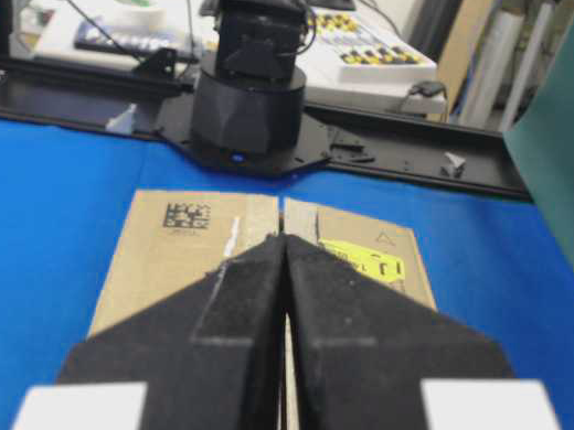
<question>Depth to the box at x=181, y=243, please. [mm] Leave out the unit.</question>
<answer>463</answer>
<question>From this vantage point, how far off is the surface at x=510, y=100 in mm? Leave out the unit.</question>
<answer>2630</answer>
